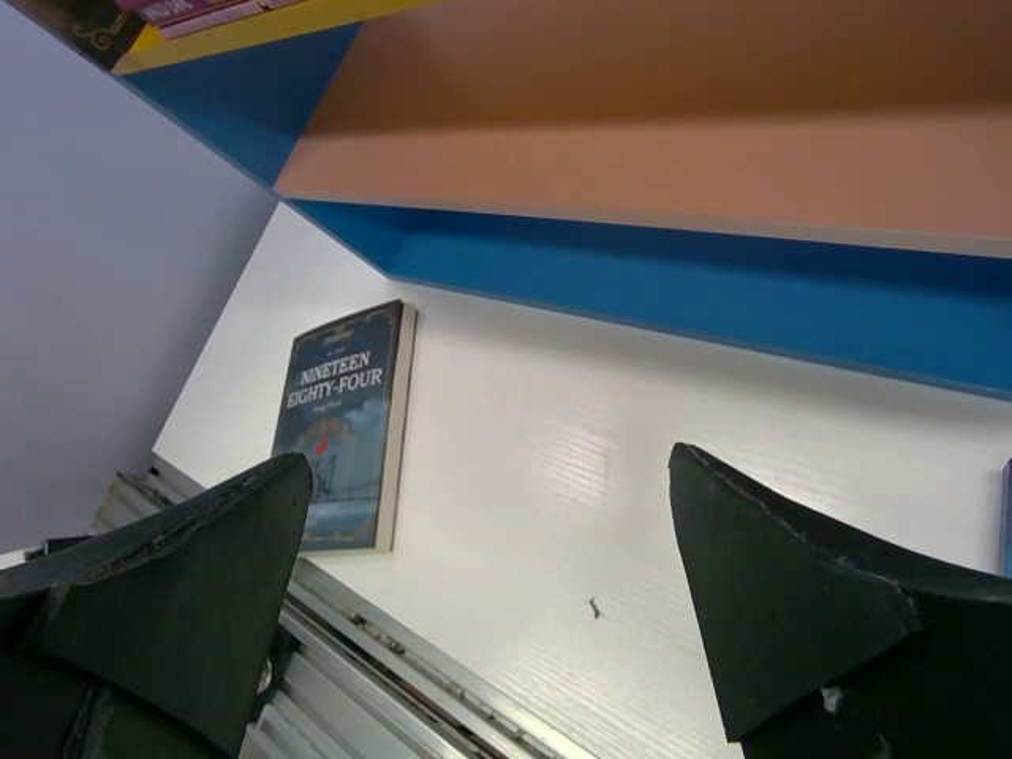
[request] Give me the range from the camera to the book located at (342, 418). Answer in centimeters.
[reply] Roughly 51.6 centimeters.
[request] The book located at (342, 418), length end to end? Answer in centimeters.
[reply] Estimated 20.5 centimeters.
